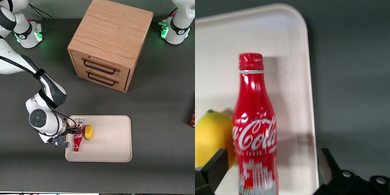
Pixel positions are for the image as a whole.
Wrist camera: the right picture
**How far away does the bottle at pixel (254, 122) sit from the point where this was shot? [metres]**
0.161 m

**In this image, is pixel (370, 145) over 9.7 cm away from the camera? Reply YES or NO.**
YES

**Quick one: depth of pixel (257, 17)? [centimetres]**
20.6 cm

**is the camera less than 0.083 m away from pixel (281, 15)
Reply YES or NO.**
NO

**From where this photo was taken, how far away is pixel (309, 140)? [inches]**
8.7 in

